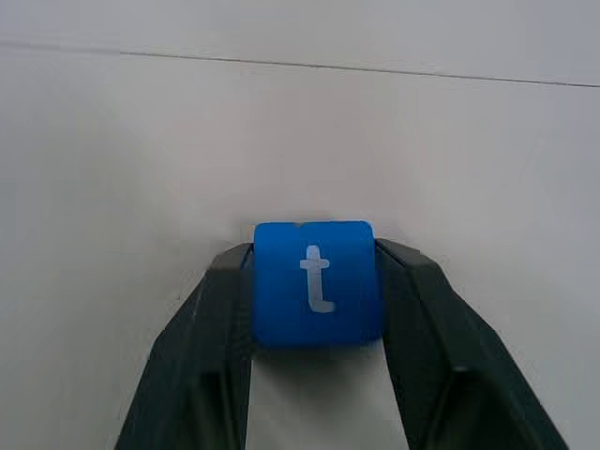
- Which has the larger depth value, the spot at (x=432, y=341) or the spot at (x=442, y=82)?
- The spot at (x=442, y=82).
- Which has the larger depth value, the spot at (x=298, y=187) or the spot at (x=247, y=273)?
- The spot at (x=298, y=187).
- Is distance camera to the spot at (x=210, y=236) smaller than 1.8 in?
- No.
